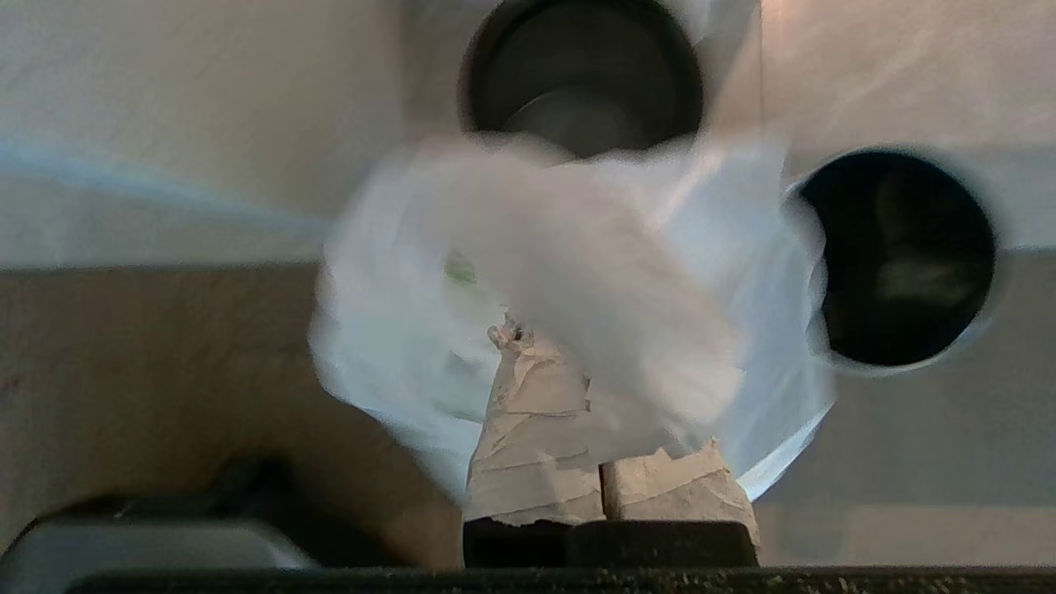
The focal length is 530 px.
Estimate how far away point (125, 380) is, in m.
0.771
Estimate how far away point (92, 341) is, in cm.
77.2
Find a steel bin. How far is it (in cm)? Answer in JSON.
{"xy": [902, 256], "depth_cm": 53.3}
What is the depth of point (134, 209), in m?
0.771
